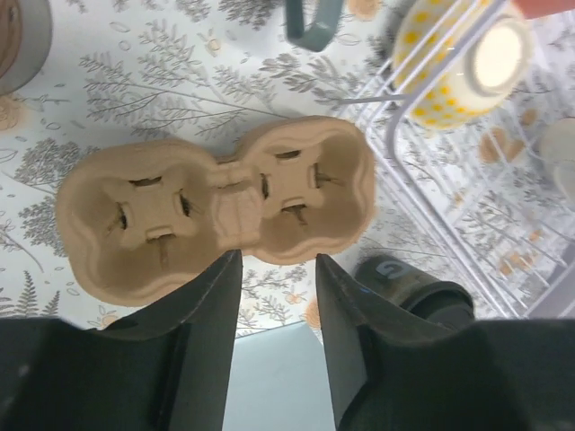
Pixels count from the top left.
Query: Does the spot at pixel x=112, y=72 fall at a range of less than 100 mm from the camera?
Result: No.
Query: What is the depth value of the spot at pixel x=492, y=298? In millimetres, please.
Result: The camera is 496 mm from the spot at pixel x=492, y=298.
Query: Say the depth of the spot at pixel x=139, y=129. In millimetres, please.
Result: 262 mm, roughly.
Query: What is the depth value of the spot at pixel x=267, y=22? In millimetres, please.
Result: Somewhere near 267 mm.
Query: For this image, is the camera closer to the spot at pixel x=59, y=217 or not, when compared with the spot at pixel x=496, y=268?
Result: Yes.
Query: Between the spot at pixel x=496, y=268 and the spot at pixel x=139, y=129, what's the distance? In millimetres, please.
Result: It's about 472 mm.
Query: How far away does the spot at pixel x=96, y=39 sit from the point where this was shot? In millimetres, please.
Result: It's 234 mm away.
